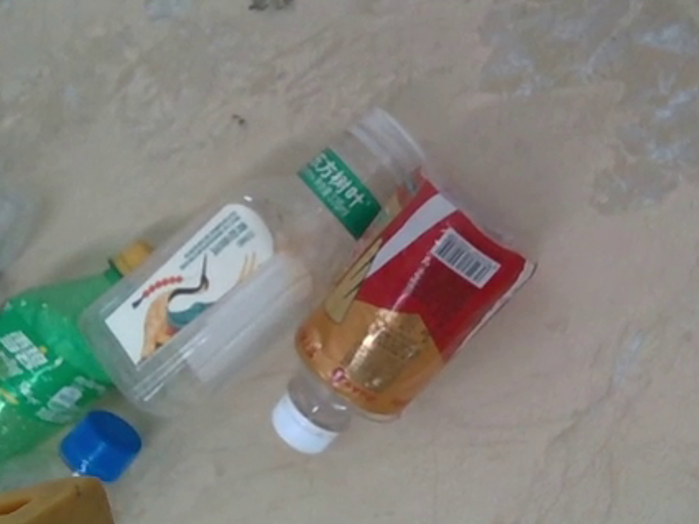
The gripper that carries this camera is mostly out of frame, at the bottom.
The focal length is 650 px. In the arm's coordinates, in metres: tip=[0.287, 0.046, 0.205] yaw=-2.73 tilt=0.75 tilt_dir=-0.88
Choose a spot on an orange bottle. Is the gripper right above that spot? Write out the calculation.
Orange bottle: pixel (398, 322)
Spot straight below the gripper: (549, 465)
Offset right in the image ≈ -0.049 m
Offset up in the image ≈ 0.053 m
Image right, in the arm's axes = (cos(yaw), sin(yaw)) = (cos(-2.73), sin(-2.73)) = (-0.916, -0.400)
Image up, in the arm's axes = (-sin(yaw), cos(yaw)) = (0.400, -0.916)
Move = offset right × image right + offset up × image up = -0.049 × (-0.916, -0.400) + 0.053 × (0.400, -0.916) = (0.066, -0.029) m
Target = tip + move = (0.287, 0.046) + (0.066, -0.029) = (0.353, 0.017) m
Length of the move = √(0.066² + (-0.029)²) = 0.072 m
Lined up (within 0.02 m)? 0.072 ≥ 0.02, so no
